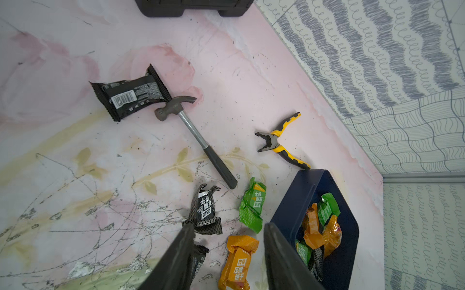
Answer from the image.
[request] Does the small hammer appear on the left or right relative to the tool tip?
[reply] left
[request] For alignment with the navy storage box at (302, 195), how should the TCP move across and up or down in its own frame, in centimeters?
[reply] right: 14.2 cm and down: 14.3 cm
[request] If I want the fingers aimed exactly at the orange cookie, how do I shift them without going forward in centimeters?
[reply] right: 1.3 cm and down: 17.3 cm
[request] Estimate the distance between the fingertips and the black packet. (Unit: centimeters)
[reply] 19.2 cm
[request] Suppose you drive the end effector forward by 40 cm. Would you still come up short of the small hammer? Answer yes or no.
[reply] no
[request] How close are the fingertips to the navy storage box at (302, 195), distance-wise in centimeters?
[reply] 26.6 cm
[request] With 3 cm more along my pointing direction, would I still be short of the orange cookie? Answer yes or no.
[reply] yes
